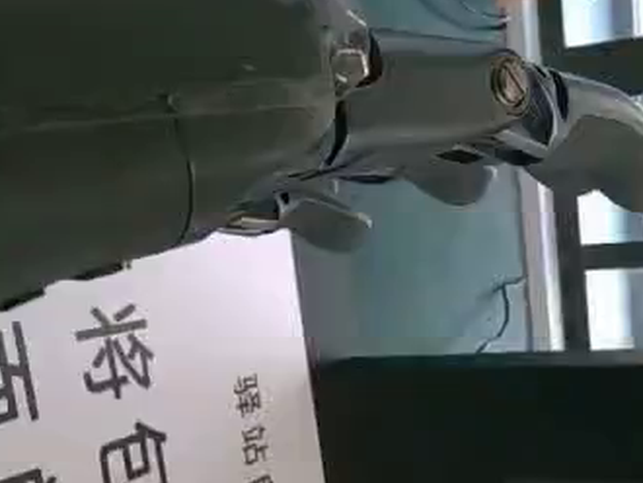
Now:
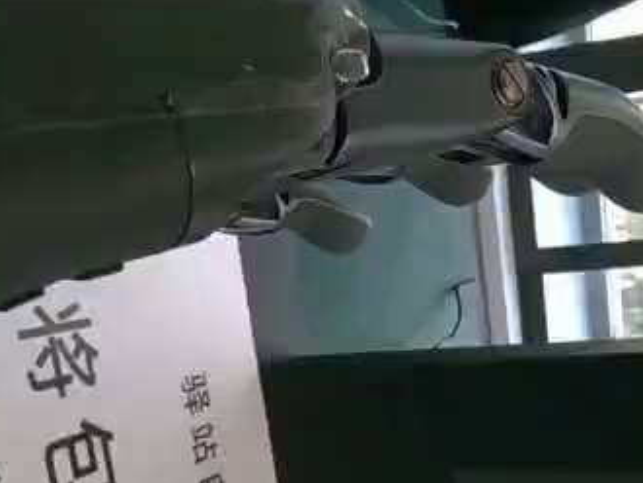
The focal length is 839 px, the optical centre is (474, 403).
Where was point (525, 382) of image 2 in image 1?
[576, 390]
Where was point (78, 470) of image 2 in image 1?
[132, 471]
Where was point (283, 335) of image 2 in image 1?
[333, 337]
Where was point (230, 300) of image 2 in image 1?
[282, 302]
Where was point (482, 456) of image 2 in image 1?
[533, 464]
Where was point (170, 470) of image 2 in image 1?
[221, 472]
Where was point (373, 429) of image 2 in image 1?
[422, 433]
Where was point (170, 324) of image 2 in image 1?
[223, 325]
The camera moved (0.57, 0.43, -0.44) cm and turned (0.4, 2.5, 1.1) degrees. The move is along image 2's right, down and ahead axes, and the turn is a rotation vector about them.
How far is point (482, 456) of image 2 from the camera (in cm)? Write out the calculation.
In image 1: (533, 464)
Lens distortion: small
With the camera's turn undone = (533, 464) rotated by (-0.4, -2.5, -1.1) degrees = (498, 469)
Shift in x = 498 - 482 = 16 px
Pixels from centre = 498 - 474 = 24 px
Depth = (focal length × move right - pixels from centre × move ahead) / shift = (839 × 0.57 - 24 × (-0.44)) / 16 = (478.23 - (-10.56)) / 16 = 488.79 / 16 = 30.5 cm
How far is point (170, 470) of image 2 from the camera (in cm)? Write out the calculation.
In image 1: (221, 472)
Lens distortion: small
With the camera's turn undone = (221, 472) rotated by (-0.4, -2.5, -1.1) degrees = (182, 484)
Shift in y = 484 - 470 = 14 px
Pixels from centre = 484 - 403 = 81 px
Depth = (focal length × move down - pixels from centre × move ahead) / shift = (839 × 0.43 - 81 × (-0.44)) / 14 = (360.77 - (-35.64)) / 14 = 396.41 / 14 = 28.3 cm
